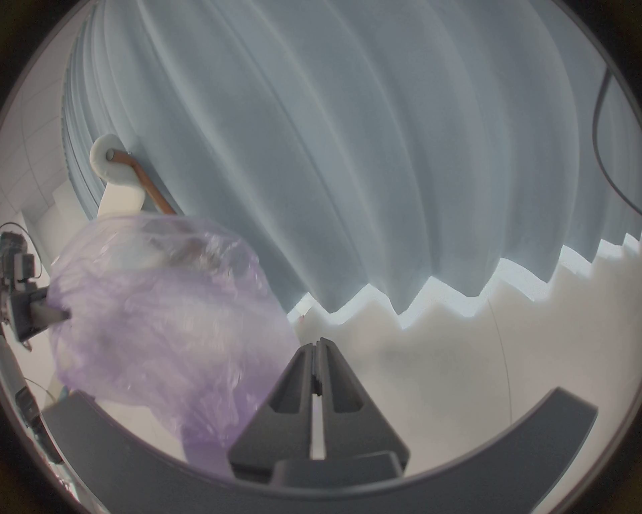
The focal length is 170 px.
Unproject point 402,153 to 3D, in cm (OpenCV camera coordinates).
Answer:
(12.9, -16.3, 23.1)

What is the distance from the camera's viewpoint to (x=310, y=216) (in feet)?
1.198

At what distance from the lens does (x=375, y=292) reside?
488mm

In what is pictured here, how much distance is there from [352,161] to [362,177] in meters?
0.026

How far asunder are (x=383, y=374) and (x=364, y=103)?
0.485 meters

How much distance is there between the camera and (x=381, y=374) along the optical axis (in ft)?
1.032

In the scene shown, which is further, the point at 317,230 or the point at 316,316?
the point at 316,316

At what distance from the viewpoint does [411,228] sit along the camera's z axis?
0.931 ft

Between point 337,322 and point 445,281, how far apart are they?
0.308 metres

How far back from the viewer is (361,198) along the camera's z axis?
0.241 meters

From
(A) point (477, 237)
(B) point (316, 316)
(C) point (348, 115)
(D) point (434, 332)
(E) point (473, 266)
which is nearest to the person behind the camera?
(C) point (348, 115)

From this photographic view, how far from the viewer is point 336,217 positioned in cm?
39.0

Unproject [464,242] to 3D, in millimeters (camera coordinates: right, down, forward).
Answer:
(265, -27, 259)

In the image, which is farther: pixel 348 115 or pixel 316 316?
pixel 316 316

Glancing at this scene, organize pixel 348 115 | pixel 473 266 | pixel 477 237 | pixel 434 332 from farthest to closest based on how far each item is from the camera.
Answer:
pixel 434 332 → pixel 473 266 → pixel 477 237 → pixel 348 115

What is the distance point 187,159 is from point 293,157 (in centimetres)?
27.5

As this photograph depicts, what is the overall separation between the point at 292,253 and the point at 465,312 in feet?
1.373

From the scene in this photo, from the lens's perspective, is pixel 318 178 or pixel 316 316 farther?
pixel 316 316

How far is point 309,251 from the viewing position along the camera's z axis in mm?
388

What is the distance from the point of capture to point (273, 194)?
0.318 metres

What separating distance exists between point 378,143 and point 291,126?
0.185m

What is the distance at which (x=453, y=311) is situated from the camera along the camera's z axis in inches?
12.83

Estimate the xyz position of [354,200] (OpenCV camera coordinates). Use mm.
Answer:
(58, -95, 277)
